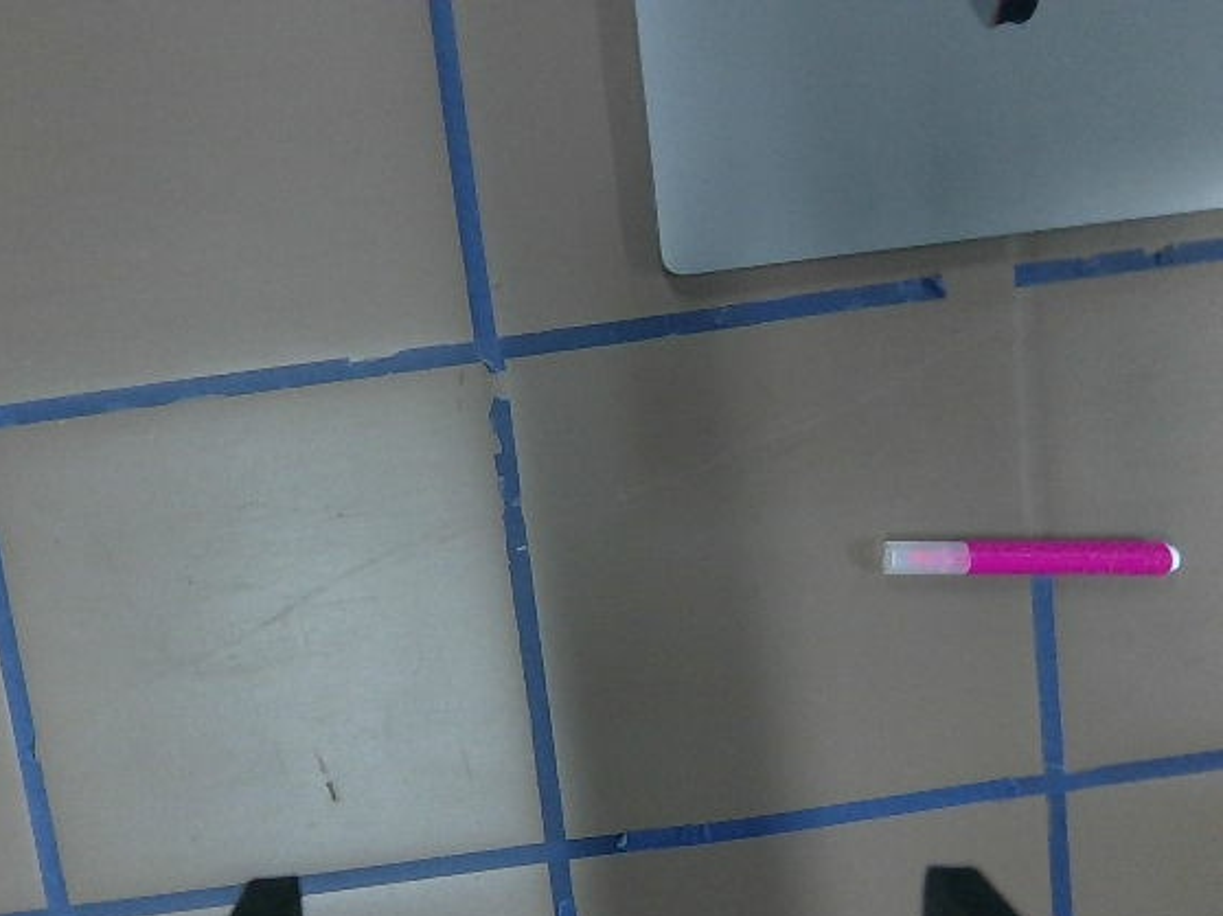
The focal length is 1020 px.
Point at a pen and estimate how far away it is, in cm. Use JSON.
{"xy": [1031, 559], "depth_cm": 46.4}
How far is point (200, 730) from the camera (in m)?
0.480
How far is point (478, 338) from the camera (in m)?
0.457
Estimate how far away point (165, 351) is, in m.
0.456
